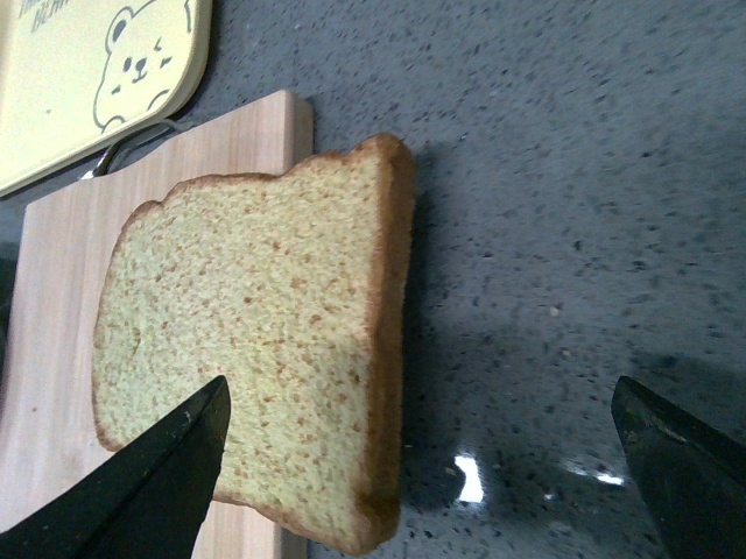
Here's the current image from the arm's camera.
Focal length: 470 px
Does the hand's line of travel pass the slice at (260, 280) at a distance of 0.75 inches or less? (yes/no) no
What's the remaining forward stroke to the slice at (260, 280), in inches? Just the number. 2.1
